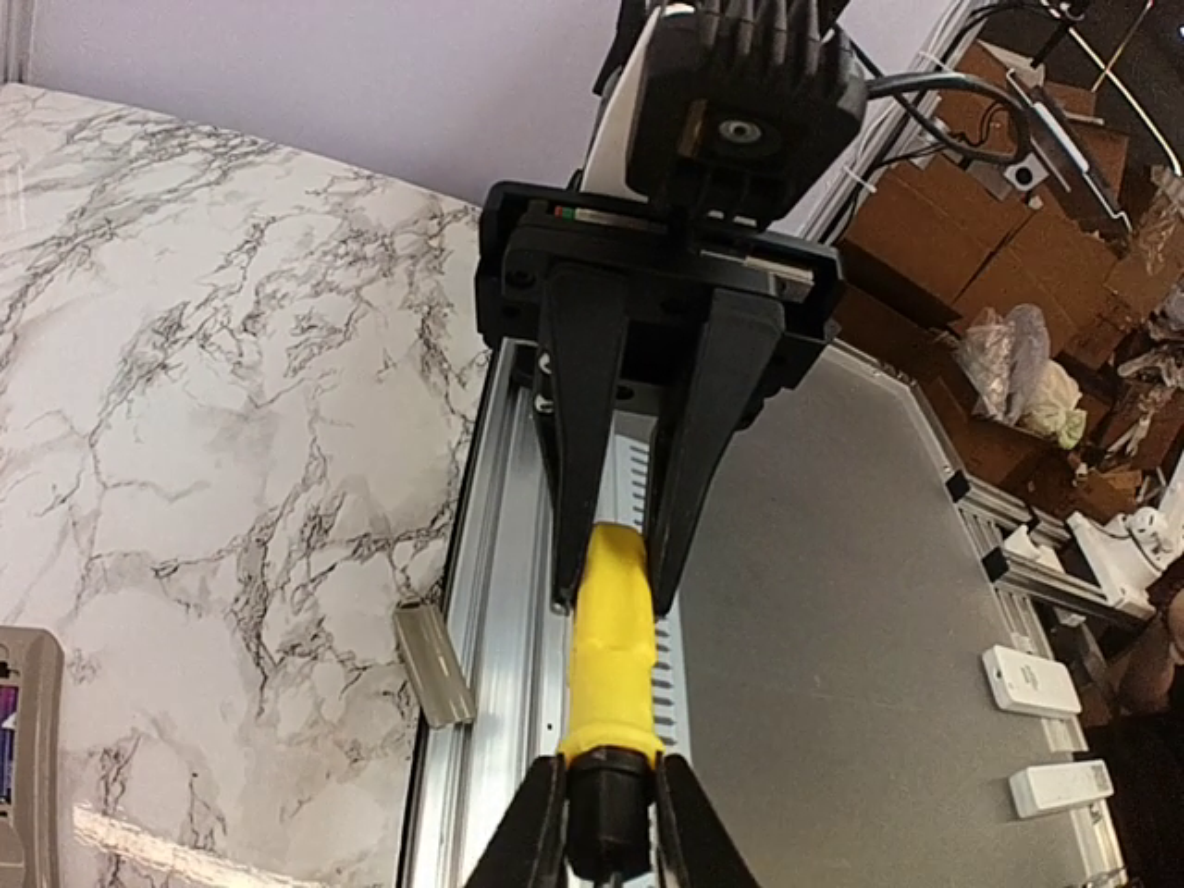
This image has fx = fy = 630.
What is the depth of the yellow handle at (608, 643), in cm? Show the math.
True span ≈ 1.6 cm
Edges: (573, 642), (656, 645)
Apparent span = sqrt((656 - 573)^2 + (645 - 642)^2) = 83 px
Depth = focal length * true span / apparent span = 630 * 1.6 / 83 = 12.1 cm
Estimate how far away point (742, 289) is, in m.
0.151
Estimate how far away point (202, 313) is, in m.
0.340
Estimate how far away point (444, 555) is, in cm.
30.6
